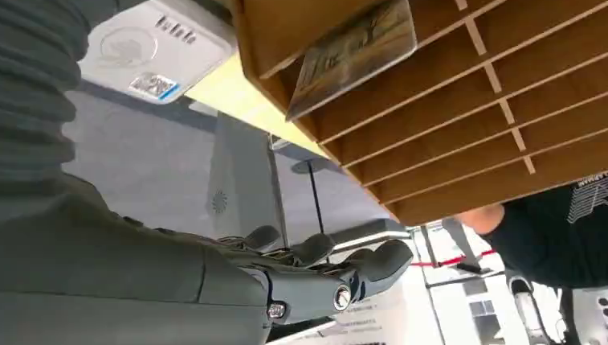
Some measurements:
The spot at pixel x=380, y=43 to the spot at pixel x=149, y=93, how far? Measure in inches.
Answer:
6.5 inches.
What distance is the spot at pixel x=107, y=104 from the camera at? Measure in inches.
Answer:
61.5 inches.
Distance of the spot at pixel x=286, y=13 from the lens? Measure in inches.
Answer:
6.8 inches.
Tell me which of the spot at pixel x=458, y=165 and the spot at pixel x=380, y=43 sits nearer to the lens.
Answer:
The spot at pixel x=380, y=43.
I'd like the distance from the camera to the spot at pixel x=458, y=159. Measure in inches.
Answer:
8.8 inches.
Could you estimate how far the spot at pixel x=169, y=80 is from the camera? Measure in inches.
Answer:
8.8 inches.
